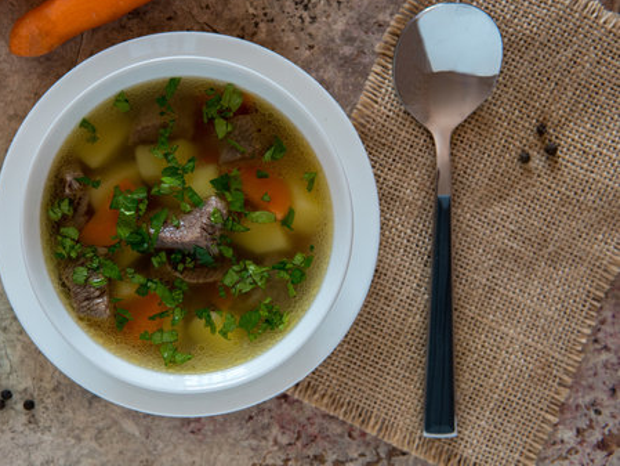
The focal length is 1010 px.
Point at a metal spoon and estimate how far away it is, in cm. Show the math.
Location: (442, 103)
Edges: (438, 434), (450, 3)
Size in pixels = √((450 − 438)² + (434 − 3)²) = 431 px
Actual size ≈ 19.8 cm
Depth = focal length × actual size / size in pixels = 1010 × 19.8 / 431 = 46.4 cm
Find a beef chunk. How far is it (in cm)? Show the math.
Location: (194, 228)
Edges: (158, 248), (227, 210)
Size in pixels = √((227 − 158)² + (248 − 210)²) = 79 px
Actual size ≈ 3.4 cm
Depth = focal length × actual size / size in pixels = 1010 × 3.4 / 79 = 43.5 cm
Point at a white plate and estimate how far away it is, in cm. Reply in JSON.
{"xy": [21, 176], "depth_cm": 44.0}
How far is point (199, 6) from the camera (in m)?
0.48
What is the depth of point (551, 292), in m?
0.47
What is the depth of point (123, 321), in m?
0.44
